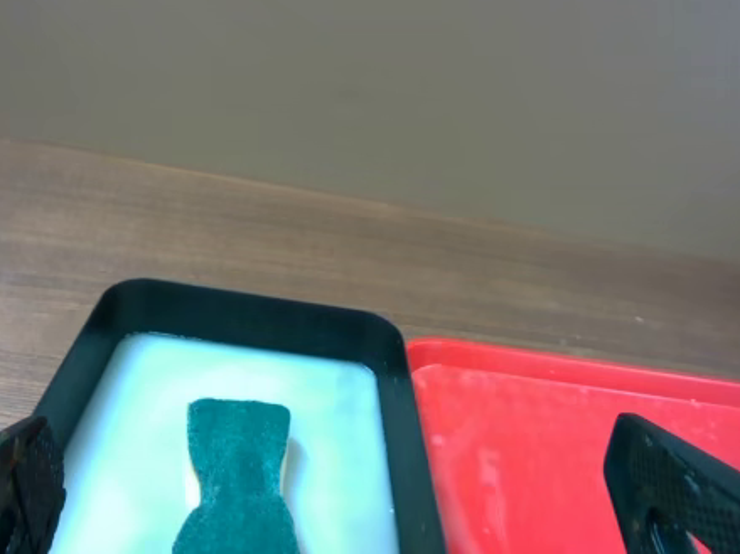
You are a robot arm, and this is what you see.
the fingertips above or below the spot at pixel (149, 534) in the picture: Above.
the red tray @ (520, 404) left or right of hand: Right.
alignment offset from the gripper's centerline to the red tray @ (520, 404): 13 centimeters right, 18 centimeters down.
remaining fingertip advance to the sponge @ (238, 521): 9 centimeters.
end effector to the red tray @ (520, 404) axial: 22 centimeters.
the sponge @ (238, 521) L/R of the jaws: Left.
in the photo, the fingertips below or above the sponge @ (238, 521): Above.
